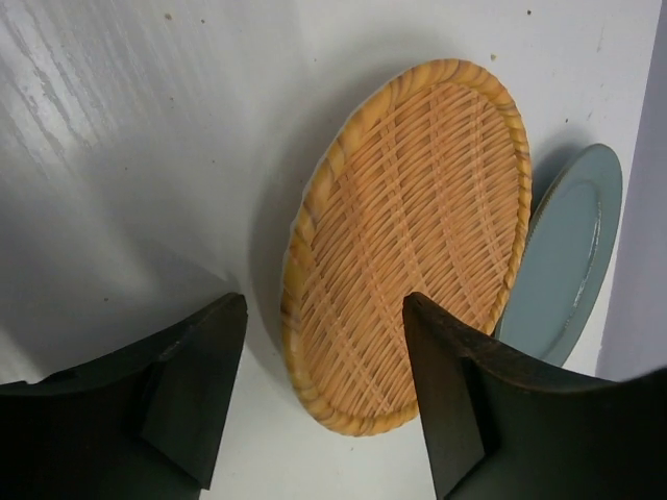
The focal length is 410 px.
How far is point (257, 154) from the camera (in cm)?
13.9
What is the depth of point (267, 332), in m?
0.16
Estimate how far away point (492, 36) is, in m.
0.21
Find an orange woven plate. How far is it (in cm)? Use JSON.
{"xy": [406, 240], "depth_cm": 18.9}
